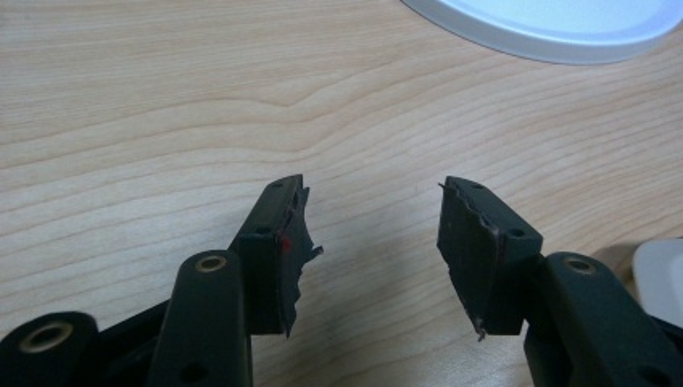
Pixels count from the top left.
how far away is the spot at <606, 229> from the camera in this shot approximately 0.140 meters
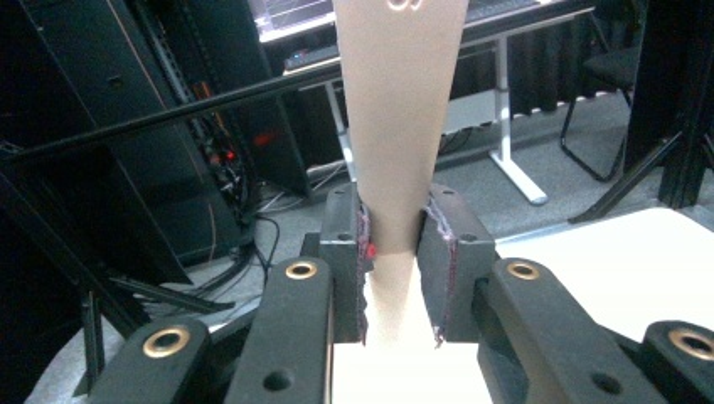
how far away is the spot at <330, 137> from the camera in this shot approximately 1.952 meters
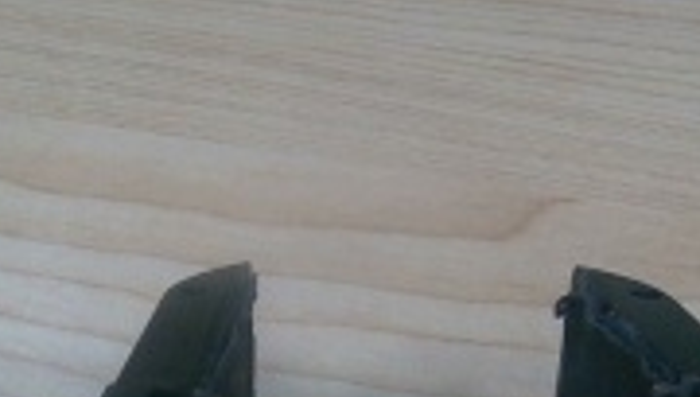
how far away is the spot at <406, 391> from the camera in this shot approximately 0.135 meters
